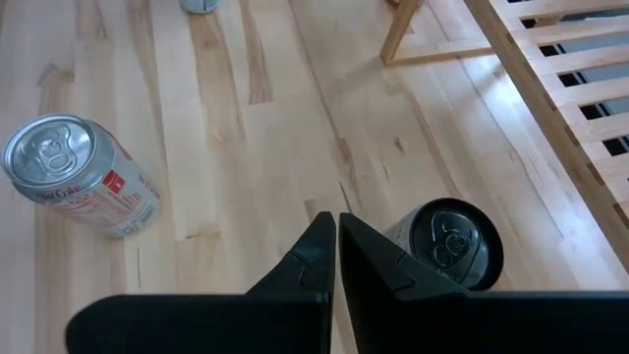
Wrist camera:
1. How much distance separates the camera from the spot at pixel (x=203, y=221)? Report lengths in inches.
13 in, roughly.
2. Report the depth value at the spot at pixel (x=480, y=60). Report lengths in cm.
45 cm or so.
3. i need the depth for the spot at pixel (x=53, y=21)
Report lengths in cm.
It's about 39 cm away.
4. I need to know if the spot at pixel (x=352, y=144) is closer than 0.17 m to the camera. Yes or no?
no
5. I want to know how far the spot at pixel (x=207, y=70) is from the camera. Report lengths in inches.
I'd estimate 15 in.
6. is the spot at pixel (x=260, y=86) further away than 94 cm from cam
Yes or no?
no
